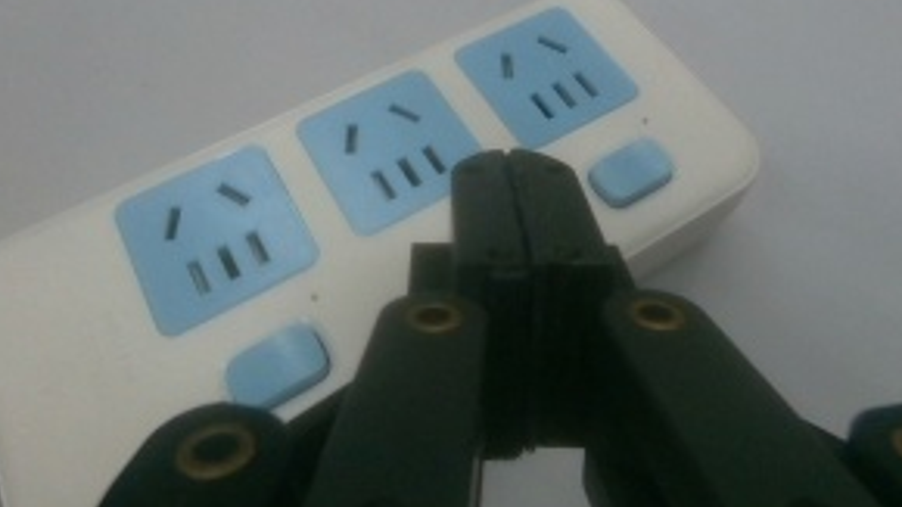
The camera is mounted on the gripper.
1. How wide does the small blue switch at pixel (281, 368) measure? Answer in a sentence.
From the image, the width of the small blue switch at pixel (281, 368) is estimated at 1.1 centimeters.
